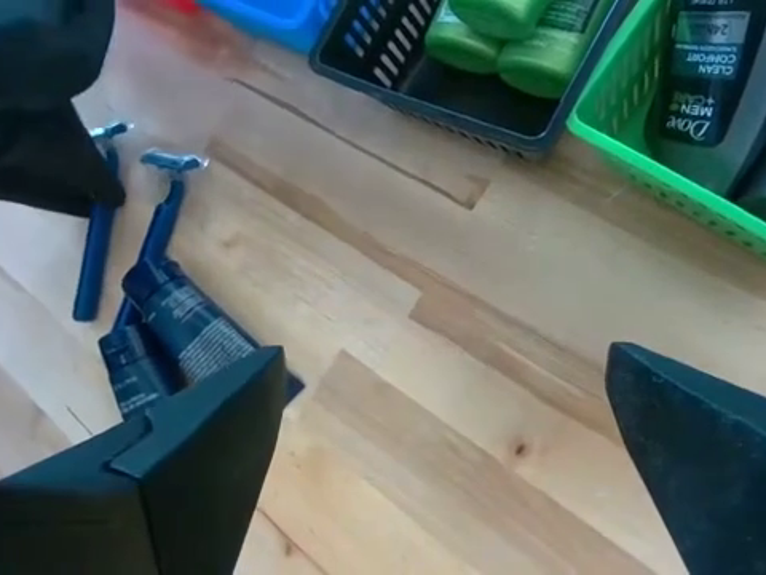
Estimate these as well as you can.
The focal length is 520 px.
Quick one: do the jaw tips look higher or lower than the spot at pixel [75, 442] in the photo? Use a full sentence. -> In the photo, the jaw tips appear higher than the spot at pixel [75, 442].
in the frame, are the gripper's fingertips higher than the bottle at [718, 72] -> No.
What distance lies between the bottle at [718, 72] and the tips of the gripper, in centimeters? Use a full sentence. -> Right now, the bottle at [718, 72] is 13.6 cm from the gripper tips.
